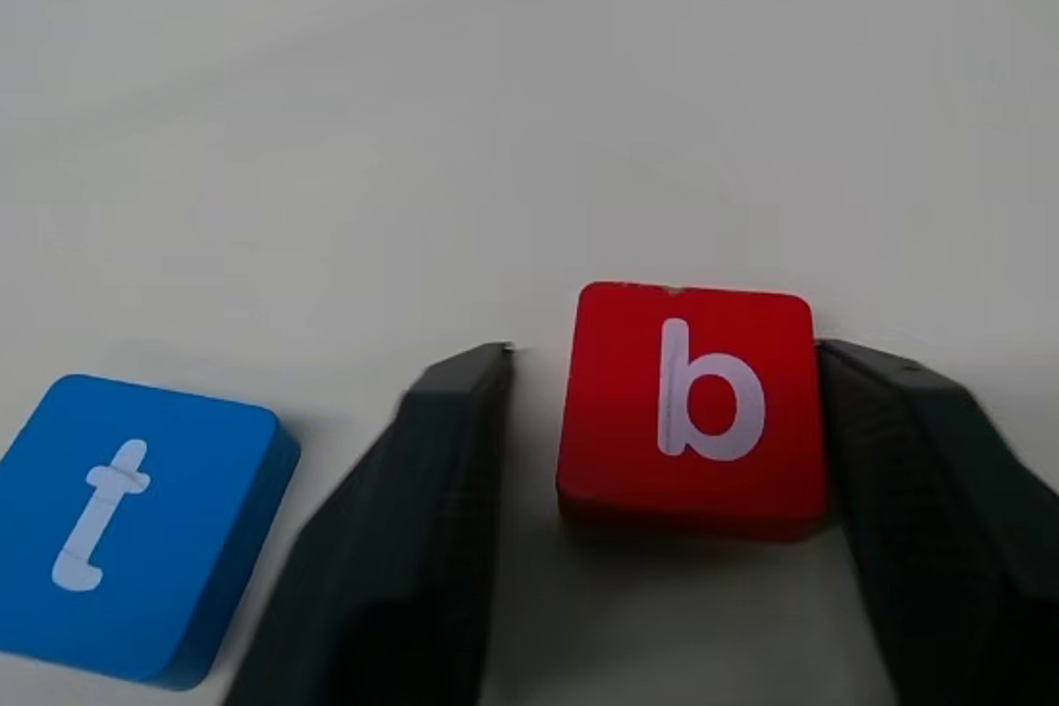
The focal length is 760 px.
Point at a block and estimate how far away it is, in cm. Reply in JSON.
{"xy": [128, 504], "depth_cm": 9.0}
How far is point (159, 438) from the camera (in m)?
0.095
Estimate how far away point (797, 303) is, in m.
0.101
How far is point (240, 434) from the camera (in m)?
0.096
